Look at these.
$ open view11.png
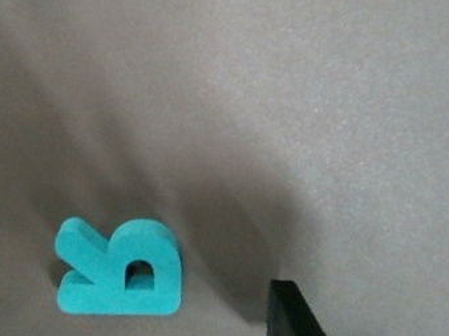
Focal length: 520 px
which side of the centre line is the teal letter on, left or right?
Left.
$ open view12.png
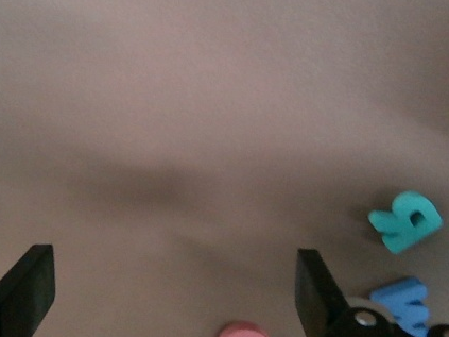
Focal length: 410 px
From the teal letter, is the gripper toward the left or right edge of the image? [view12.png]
Left.
